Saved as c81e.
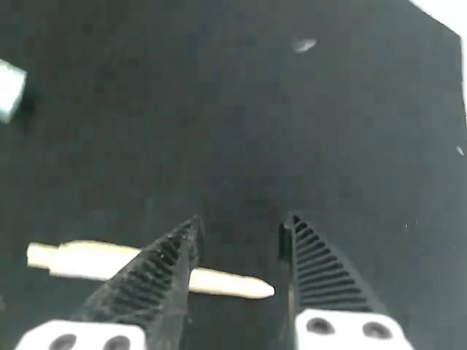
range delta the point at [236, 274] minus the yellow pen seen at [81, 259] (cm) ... 4.8
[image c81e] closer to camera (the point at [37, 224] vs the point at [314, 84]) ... point at [37, 224]
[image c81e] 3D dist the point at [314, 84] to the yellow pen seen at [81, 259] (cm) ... 22.2
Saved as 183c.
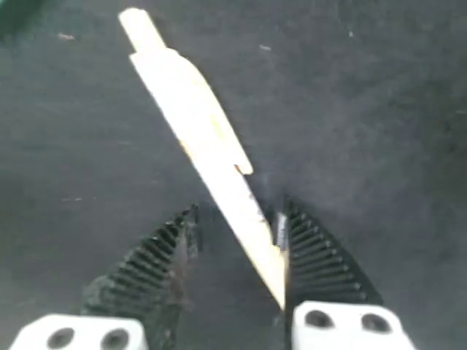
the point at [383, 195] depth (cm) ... 12.4
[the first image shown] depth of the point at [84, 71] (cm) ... 19.0
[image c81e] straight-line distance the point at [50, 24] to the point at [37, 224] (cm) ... 10.9
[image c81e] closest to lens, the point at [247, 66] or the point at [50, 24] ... point at [50, 24]
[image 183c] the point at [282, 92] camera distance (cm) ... 10.9
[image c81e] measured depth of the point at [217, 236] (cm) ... 21.9
